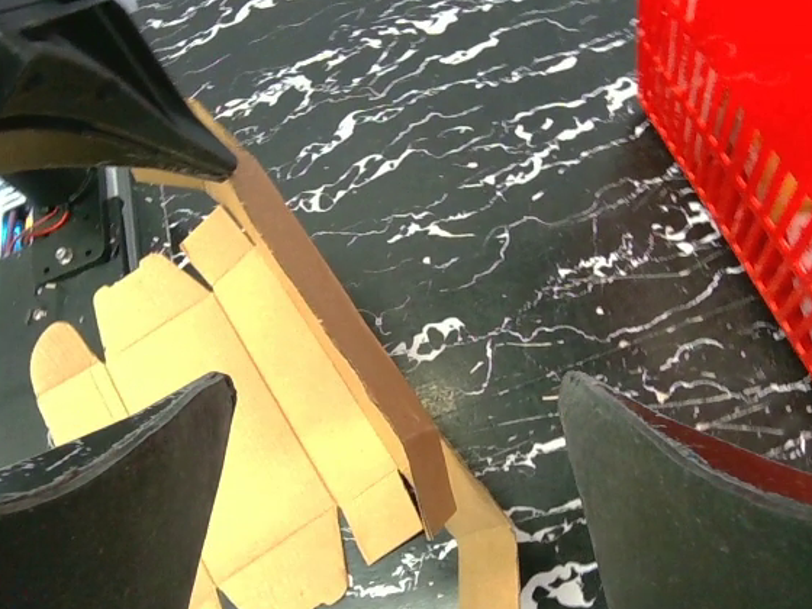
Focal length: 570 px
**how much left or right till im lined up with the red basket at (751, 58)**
Should be 6.4 inches right.

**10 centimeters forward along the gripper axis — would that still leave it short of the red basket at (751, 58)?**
yes

